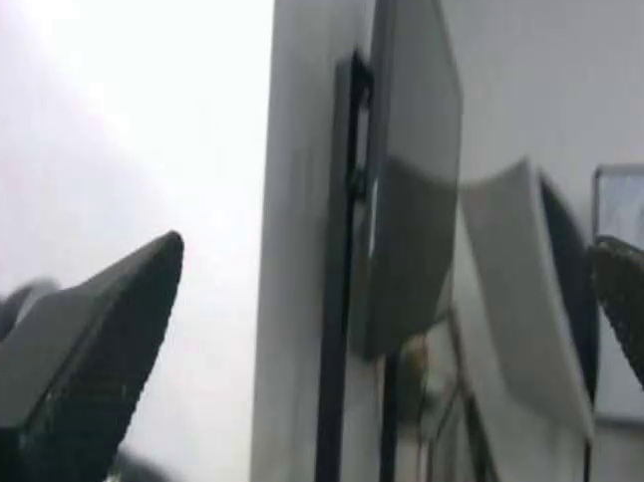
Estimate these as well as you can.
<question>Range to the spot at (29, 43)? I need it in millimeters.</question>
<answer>1033</answer>
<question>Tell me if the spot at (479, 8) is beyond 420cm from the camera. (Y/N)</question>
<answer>N</answer>
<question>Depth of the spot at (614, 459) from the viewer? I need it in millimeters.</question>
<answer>2673</answer>
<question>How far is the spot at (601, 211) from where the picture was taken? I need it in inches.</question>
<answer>93.0</answer>
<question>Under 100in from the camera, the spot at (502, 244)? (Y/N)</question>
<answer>Y</answer>
